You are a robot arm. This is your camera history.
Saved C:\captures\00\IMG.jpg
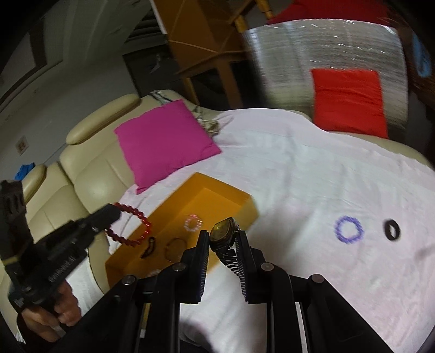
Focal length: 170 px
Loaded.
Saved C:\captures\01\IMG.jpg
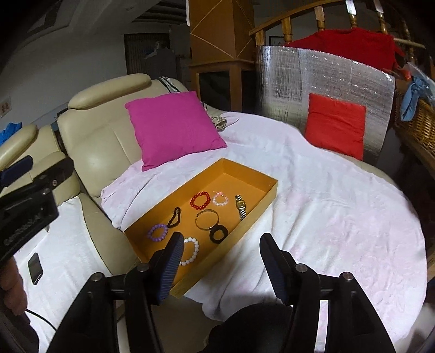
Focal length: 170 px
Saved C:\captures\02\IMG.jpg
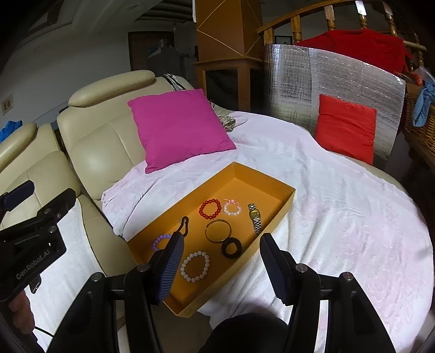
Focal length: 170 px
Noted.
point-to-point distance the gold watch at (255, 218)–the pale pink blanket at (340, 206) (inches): 10.3
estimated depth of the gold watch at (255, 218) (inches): 15.2
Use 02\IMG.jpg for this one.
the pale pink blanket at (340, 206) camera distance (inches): 15.4
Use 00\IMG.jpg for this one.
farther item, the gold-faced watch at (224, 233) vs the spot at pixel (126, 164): spot at pixel (126, 164)
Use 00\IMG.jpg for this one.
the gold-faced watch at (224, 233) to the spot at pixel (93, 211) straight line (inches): 31.7
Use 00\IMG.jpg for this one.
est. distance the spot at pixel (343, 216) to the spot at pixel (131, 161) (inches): 29.1
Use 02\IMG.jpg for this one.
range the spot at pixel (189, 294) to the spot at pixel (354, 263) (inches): 14.5
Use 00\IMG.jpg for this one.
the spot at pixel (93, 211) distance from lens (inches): 24.9
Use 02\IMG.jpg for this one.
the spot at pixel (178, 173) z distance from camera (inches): 23.3
